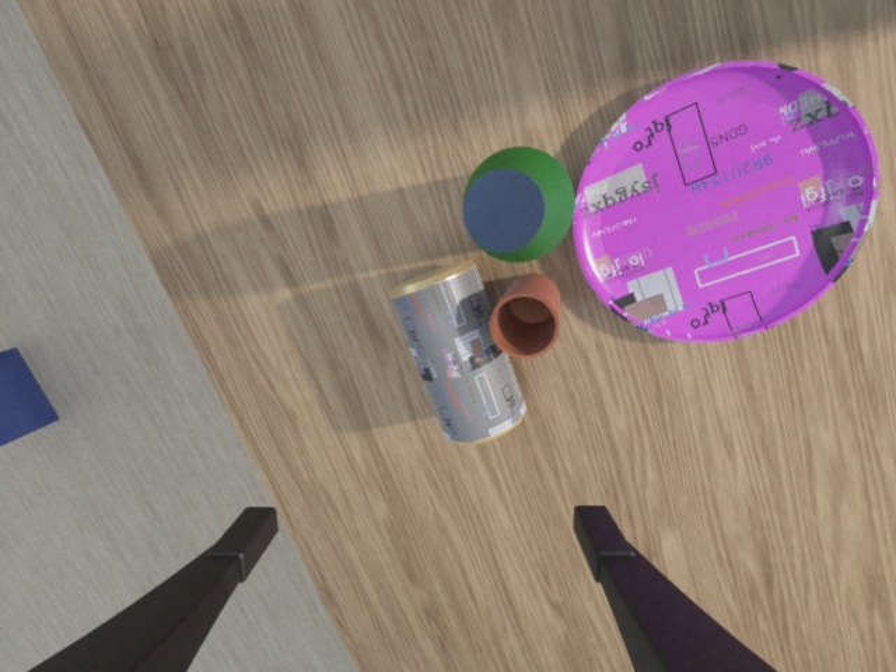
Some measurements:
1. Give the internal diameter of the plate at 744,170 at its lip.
163 millimeters
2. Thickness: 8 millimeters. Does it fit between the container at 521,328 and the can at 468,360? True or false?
false
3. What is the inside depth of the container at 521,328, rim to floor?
69 millimeters
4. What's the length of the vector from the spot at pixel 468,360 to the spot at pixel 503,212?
146 millimeters
